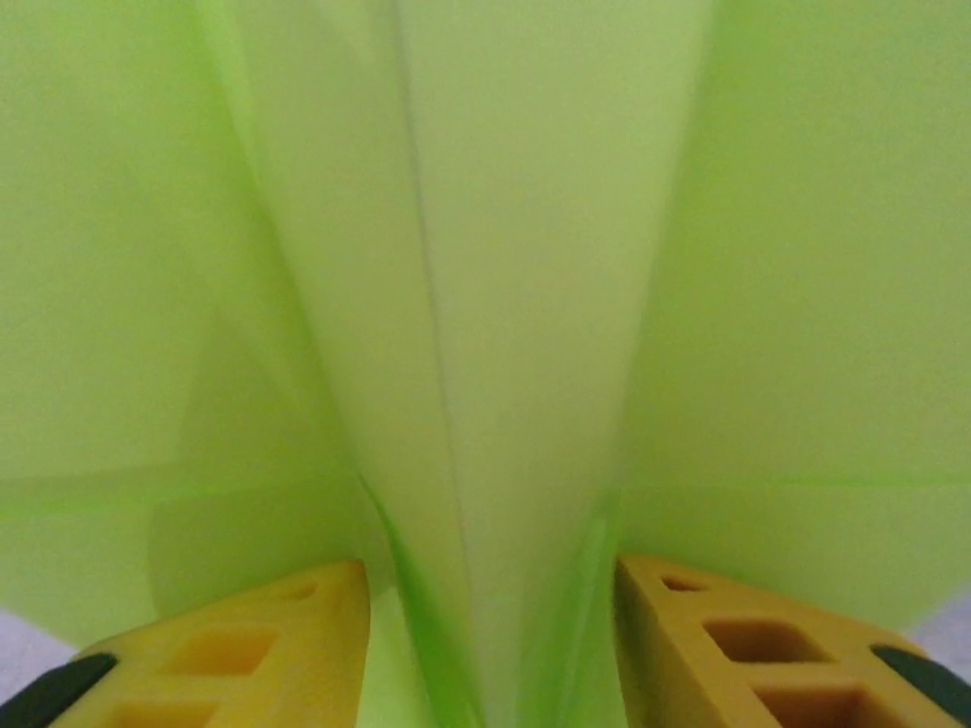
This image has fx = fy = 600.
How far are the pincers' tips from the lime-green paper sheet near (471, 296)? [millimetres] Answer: Around 48 millimetres to the lime-green paper sheet.
